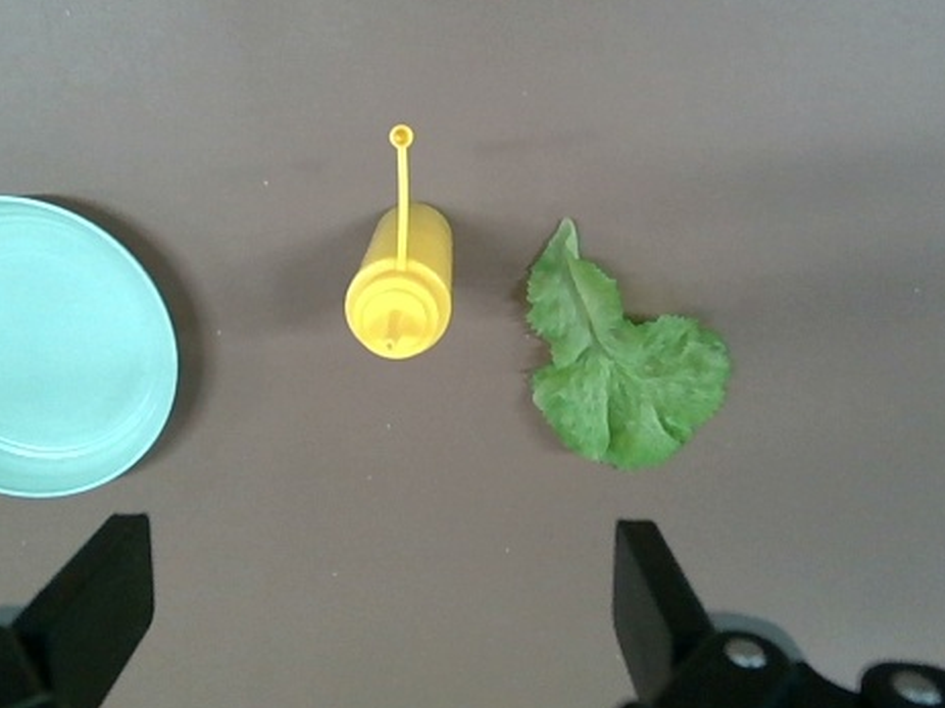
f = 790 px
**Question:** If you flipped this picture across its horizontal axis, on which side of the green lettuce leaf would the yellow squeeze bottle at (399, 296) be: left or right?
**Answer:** left

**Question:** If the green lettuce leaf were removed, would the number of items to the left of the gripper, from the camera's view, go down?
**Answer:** no

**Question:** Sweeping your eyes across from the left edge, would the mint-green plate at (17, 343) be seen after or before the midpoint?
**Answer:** before

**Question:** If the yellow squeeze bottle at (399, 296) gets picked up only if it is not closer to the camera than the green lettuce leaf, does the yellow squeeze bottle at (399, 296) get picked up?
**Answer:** no

